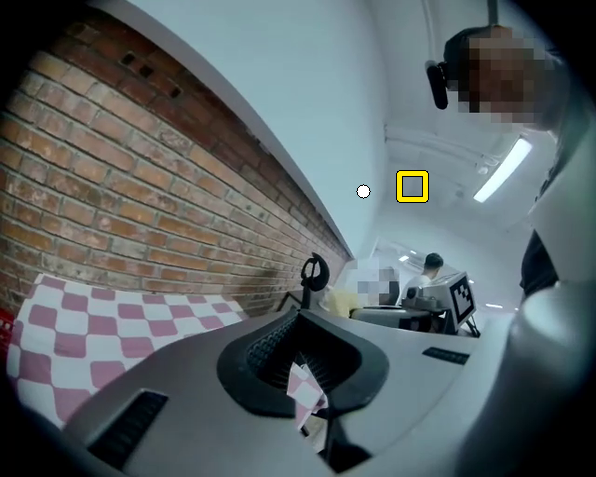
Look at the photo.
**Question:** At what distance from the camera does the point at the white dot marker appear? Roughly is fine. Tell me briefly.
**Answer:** The point at the white dot marker sits about 132 cm away.

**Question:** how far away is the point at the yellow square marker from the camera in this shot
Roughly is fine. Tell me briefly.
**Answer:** Looks like 212 cm.

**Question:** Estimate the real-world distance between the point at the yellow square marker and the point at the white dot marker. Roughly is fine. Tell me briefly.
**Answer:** I get 177 cm.

